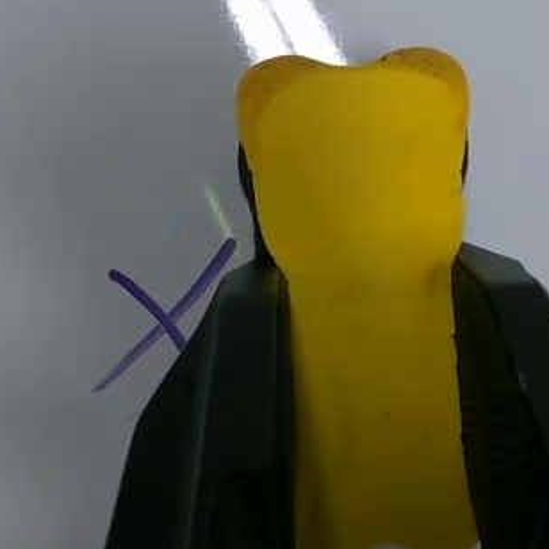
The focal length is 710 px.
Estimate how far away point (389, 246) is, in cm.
8.9
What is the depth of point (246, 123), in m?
0.10
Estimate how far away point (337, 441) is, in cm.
8.8
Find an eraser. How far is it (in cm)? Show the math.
Pixel: (362, 248)
Endpoints: (350, 65), (383, 545)
Size in pixels = √((383 − 350)² + (545 − 65)²) = 481 px
Actual size ≈ 6.1 cm
Distance = focal length × actual size / size in pixels = 710 × 6.1 / 481 = 9.0 cm
